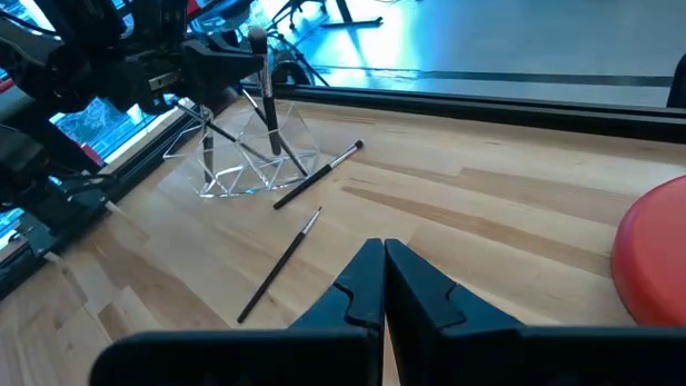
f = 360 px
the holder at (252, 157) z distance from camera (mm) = 533
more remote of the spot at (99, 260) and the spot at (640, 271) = spot at (99, 260)
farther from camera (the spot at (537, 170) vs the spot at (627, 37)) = spot at (627, 37)
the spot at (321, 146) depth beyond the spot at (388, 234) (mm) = 148
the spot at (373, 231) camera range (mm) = 347
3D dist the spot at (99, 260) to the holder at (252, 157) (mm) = 256
